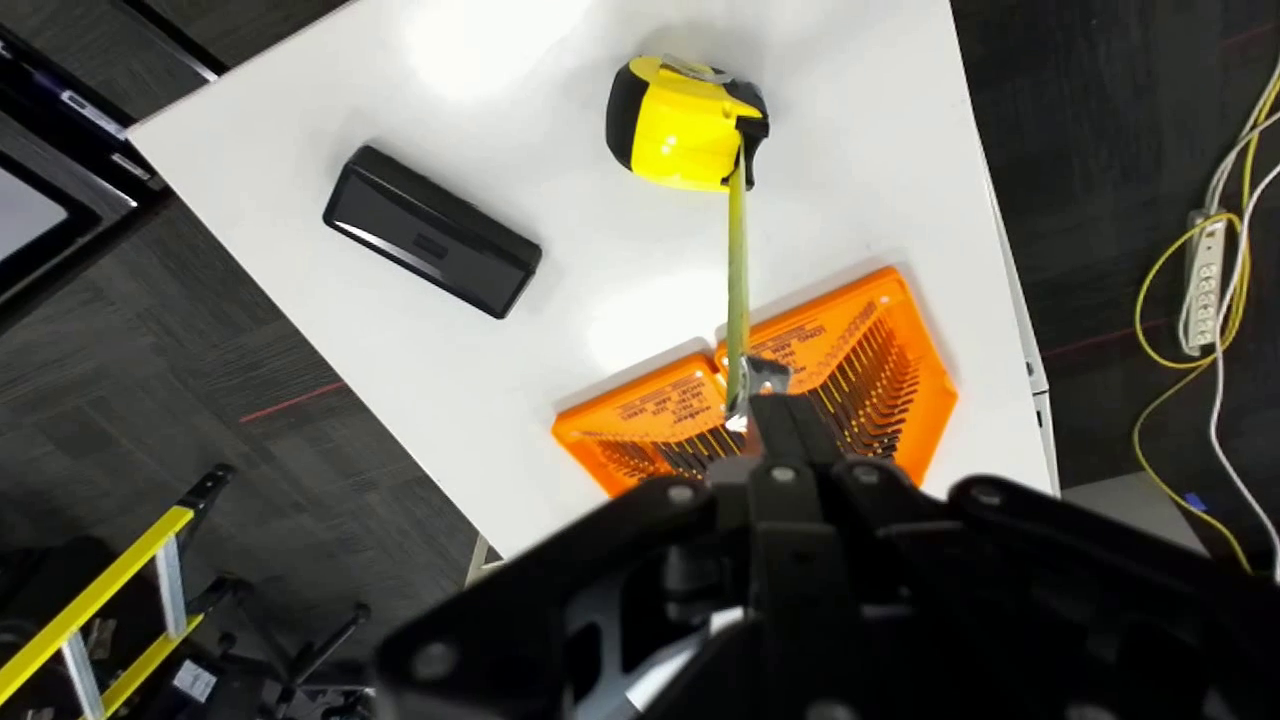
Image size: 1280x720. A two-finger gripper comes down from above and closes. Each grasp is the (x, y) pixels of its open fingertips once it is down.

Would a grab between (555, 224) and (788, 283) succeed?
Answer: Yes

